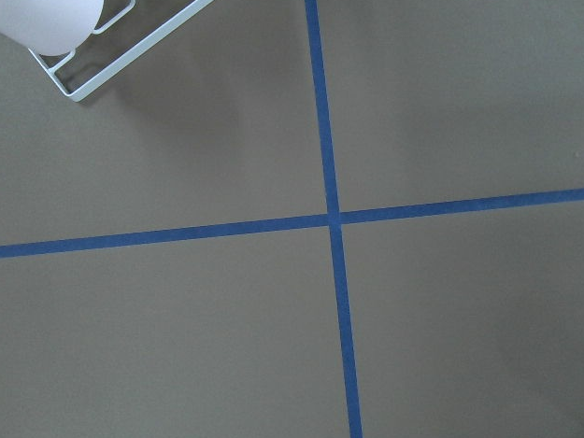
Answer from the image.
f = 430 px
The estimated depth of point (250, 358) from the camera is 35.5cm.
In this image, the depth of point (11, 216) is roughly 36.1cm.
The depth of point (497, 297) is 35.6cm.
